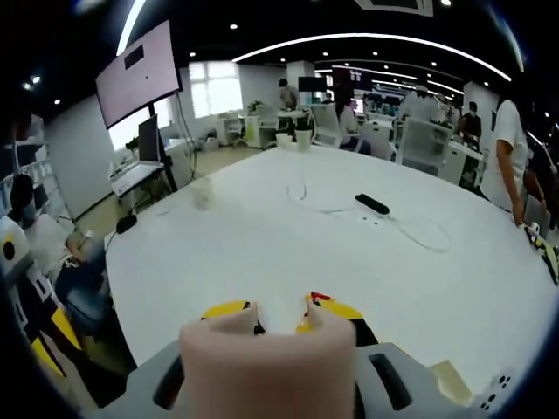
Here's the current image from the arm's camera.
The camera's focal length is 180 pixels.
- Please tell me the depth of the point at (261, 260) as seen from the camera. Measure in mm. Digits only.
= 378
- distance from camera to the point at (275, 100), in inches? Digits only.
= 214.1
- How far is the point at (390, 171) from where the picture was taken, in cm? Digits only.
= 73.5
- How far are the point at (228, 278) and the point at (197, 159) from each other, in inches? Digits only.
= 162.0
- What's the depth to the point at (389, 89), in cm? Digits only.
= 398.7
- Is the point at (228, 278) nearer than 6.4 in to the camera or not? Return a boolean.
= false
